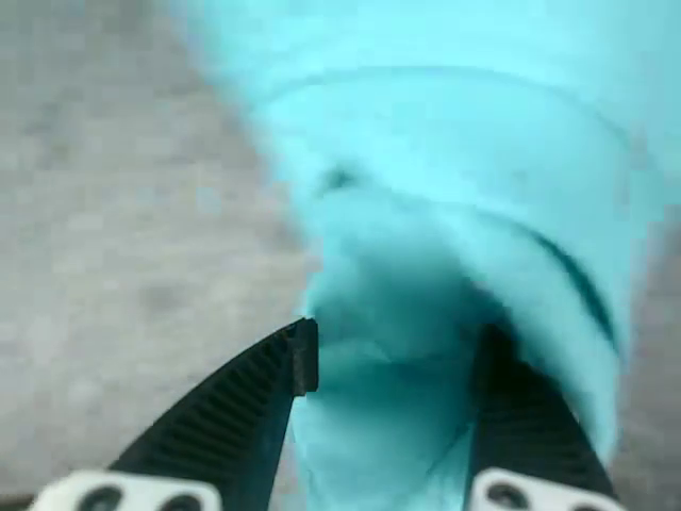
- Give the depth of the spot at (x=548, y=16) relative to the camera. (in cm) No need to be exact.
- 10 centimetres
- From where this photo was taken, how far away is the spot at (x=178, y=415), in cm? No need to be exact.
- 9 centimetres
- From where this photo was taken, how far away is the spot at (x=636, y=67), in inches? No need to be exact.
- 4 inches
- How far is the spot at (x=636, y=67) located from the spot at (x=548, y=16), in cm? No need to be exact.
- 2 centimetres
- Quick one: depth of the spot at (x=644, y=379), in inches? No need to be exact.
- 6 inches
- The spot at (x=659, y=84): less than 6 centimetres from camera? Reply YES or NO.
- NO
